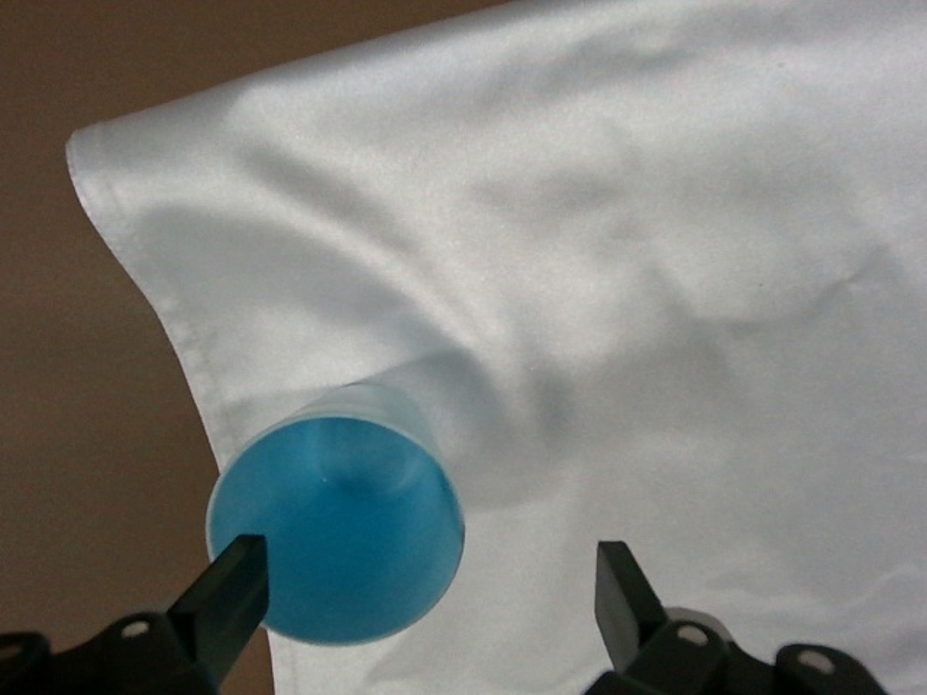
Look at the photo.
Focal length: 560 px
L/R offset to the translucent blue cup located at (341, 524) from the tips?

Left: 4.2 cm

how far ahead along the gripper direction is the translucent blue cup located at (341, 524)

6.3 cm

